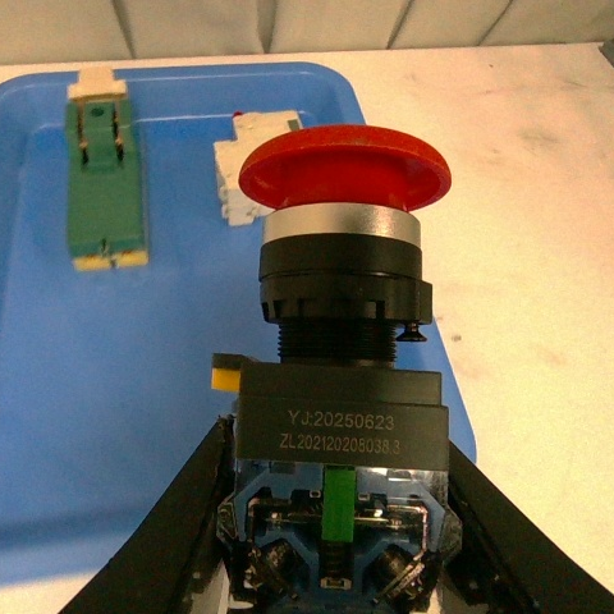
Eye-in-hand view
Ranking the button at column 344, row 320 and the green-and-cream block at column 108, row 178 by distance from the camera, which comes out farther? The green-and-cream block.
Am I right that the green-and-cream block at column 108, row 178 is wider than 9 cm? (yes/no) no
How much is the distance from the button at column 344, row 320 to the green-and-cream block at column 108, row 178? 26.6 cm or so.
